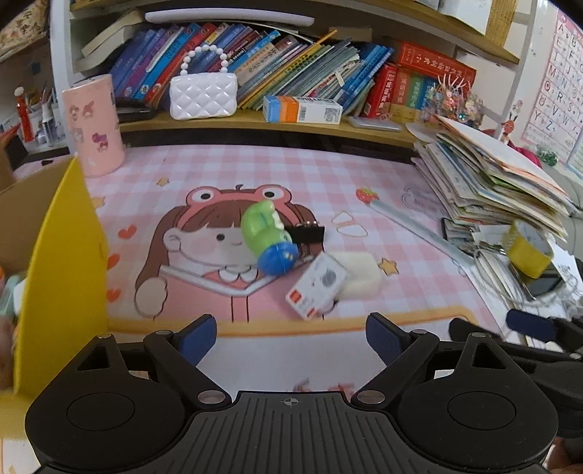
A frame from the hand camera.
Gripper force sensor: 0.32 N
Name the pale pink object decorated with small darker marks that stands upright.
a pink tumbler or cup
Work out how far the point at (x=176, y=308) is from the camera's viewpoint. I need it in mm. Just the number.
235
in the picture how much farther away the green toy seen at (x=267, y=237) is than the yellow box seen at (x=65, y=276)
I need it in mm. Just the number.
112
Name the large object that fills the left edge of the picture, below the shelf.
a yellow box
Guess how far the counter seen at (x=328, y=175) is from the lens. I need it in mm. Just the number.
433
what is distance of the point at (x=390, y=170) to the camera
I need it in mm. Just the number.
481
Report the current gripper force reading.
0.32 N
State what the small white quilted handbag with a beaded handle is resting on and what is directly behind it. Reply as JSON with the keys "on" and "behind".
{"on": "wooden shelf", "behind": "row of books"}
